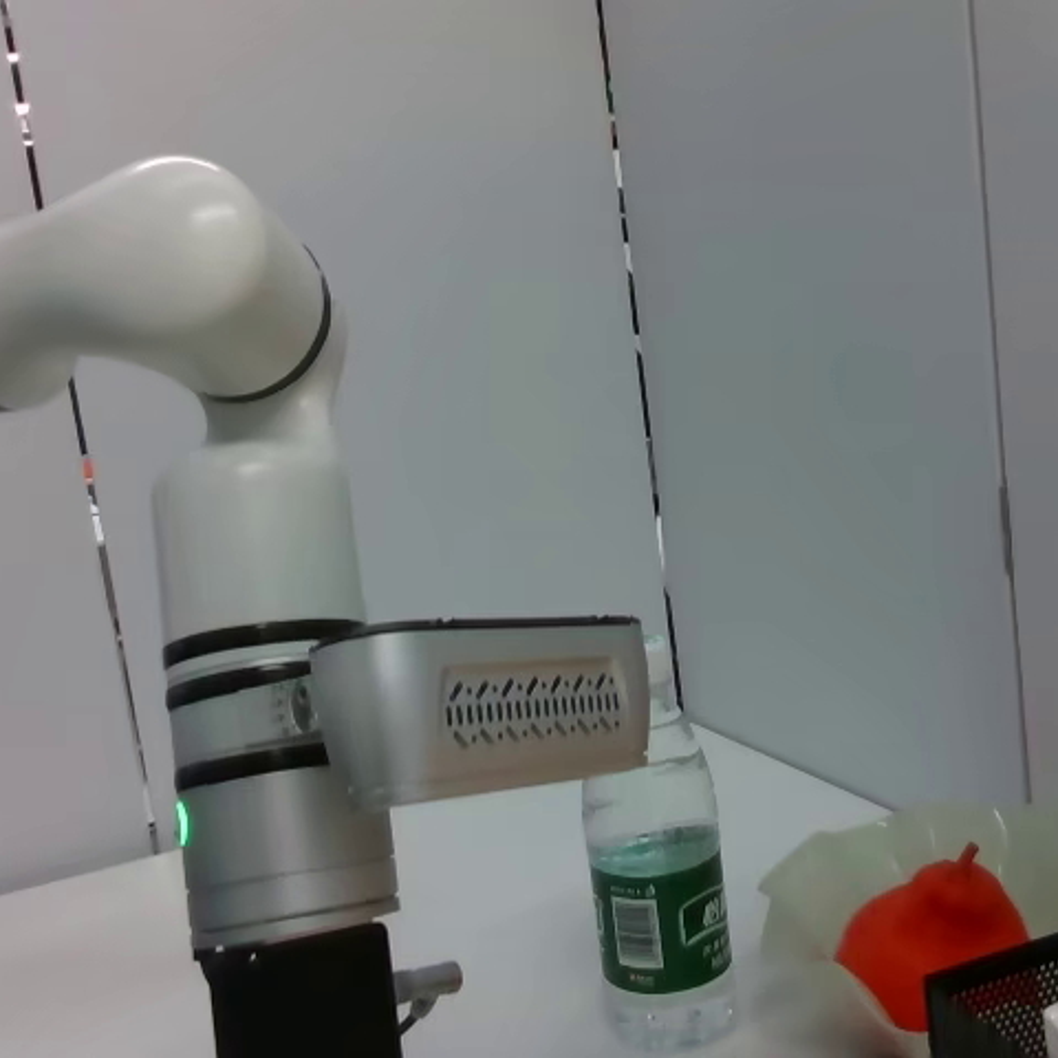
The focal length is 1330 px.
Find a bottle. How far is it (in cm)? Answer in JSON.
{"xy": [646, 816], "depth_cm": 58.1}
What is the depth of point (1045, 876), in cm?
65.7
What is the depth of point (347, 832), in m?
0.401
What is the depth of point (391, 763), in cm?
37.3
